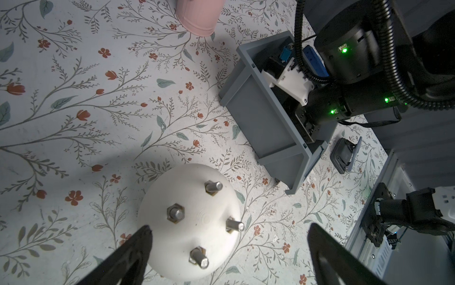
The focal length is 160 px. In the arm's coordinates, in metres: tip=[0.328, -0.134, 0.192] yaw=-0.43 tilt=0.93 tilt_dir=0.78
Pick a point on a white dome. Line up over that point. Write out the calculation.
White dome: at (162, 197)
Going straight down, the gripper lands at: (200, 225)
Offset right in the picture ≈ -0.033 m
Offset up in the picture ≈ 0.022 m
Picture right, in the arm's axes = (cos(yaw), sin(yaw)) = (cos(-0.43), sin(-0.43)) = (0.909, -0.417)
Picture up, in the arm's axes = (-sin(yaw), cos(yaw)) = (0.417, 0.909)
Move = offset right × picture right + offset up × picture up = -0.033 × (0.909, -0.417) + 0.022 × (0.417, 0.909) = (-0.021, 0.034) m
Goal = tip + move = (0.328, -0.134) + (-0.021, 0.034) = (0.307, -0.100) m
Distance to move = √((-0.021)² + 0.034²) = 0.040 m
Lined up to begin with (within 0.02 m)? 0.040 ≥ 0.02, so no
